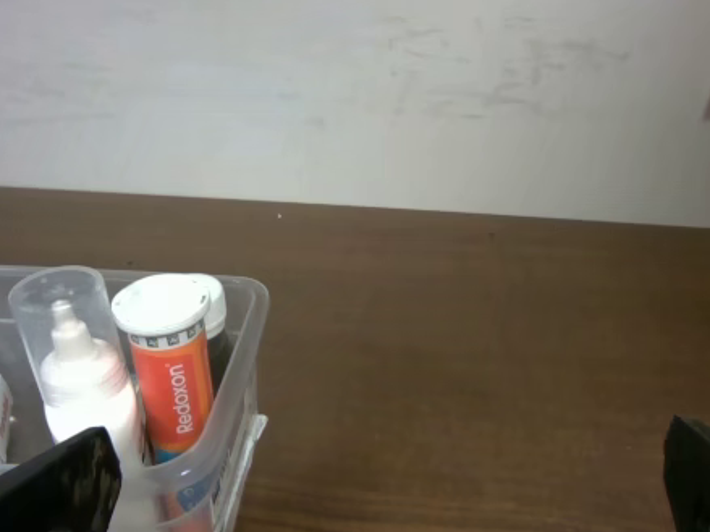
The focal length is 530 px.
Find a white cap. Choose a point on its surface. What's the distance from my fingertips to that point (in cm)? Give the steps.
Where the fingertips would meet: pixel (369, 456), depth ≈ 9.5 cm
White cap: pixel (160, 304), depth ≈ 19.1 cm
Forward = object depth - fingertip depth = 19.1 - 9.5 = 9.6 cm
Right of the fingertips ≈ -7.6 cm
Down from the fingertips ≈ -2.0 cm
Distance = √(forward² + right² + down²) = √(9.6² + (-7.6)² + (-2.0)²) = 12.4 cm
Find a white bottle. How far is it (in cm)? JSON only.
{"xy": [89, 395], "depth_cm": 18.6}
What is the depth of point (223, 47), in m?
0.556
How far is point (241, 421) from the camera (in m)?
0.258
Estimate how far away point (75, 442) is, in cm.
8.0
